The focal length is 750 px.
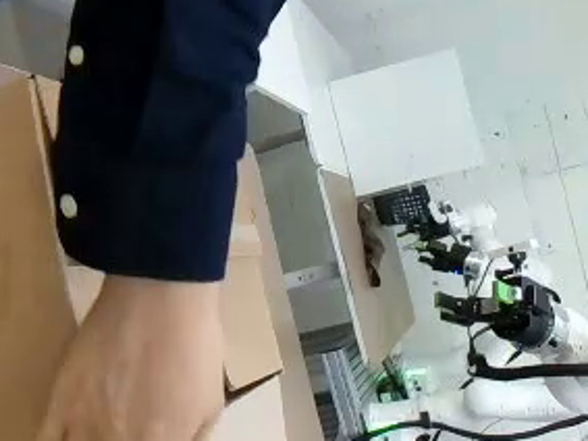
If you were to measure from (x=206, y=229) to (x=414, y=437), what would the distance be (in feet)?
6.186

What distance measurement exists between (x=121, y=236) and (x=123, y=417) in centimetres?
9.7

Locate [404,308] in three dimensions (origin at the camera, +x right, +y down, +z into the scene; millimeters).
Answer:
(401, 324, 2738)

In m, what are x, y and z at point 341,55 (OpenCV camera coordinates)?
(0.177, -0.646, 2.903)

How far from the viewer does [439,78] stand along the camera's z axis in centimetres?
226.3

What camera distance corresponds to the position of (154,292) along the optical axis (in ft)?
1.255

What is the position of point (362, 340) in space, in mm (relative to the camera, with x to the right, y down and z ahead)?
(186, 329, 2058)

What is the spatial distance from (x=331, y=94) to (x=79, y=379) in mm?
2051

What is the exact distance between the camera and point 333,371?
6.737ft

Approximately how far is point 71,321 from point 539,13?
301.7cm

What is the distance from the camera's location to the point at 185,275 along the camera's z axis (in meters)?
0.381

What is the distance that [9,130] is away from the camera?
0.453 m

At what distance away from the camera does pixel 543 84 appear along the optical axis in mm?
3051

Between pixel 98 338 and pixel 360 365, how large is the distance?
1.793 metres

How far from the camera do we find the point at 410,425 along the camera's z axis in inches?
79.81

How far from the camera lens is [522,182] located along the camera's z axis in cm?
307.4

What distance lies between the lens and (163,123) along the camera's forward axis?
363 mm

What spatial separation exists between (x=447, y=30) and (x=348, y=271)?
153.3 centimetres

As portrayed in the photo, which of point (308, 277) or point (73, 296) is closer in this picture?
point (73, 296)
